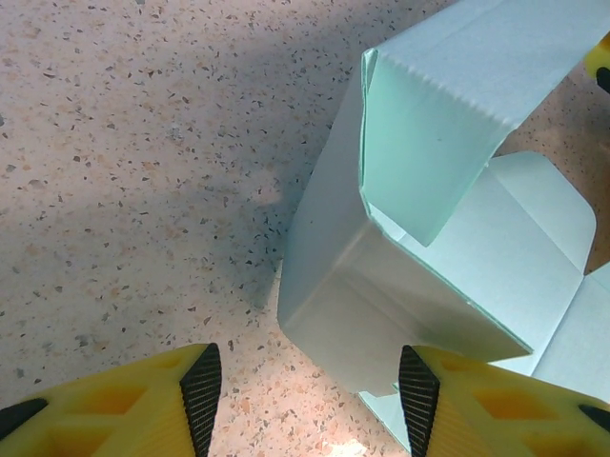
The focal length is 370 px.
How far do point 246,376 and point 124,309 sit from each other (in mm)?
55

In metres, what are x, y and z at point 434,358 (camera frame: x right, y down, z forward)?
(0.028, 0.028, 0.080)

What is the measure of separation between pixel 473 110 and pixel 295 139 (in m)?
0.11

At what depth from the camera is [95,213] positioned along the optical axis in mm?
145

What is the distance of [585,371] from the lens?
0.21 meters

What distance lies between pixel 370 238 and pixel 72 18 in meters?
0.17

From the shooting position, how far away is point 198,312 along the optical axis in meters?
0.15

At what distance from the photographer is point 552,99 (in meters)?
0.30

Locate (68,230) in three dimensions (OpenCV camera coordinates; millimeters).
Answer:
(-90, 1, 140)

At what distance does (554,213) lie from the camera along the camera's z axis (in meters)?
0.25

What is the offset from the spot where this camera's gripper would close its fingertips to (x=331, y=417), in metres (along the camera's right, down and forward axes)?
(0.010, 0.049, 0.069)

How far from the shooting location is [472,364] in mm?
77

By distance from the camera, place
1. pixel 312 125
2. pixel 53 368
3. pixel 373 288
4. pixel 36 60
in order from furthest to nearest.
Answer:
pixel 312 125 → pixel 36 60 → pixel 53 368 → pixel 373 288

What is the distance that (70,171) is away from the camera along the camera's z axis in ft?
0.47

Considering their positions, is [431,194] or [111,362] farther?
[111,362]

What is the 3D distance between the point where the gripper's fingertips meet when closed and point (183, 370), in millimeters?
33

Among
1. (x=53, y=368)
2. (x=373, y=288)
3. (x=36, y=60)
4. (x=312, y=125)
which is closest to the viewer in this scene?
(x=373, y=288)

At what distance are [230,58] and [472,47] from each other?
127 millimetres

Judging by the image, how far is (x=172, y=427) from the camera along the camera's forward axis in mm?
63

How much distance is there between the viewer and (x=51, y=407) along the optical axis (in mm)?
60

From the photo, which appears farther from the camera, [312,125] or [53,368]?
[312,125]

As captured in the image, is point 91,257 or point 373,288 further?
point 91,257

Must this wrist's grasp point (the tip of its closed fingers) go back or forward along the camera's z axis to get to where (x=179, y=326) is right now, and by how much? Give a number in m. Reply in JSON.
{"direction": "forward", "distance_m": 0.054}

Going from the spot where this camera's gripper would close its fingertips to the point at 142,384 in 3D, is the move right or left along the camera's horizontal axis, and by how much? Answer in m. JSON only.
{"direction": "left", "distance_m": 0.032}

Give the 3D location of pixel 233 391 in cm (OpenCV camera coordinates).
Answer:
(-2.9, 6.6, 14.9)

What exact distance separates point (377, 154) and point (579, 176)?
0.27 m

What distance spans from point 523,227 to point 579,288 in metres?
0.05
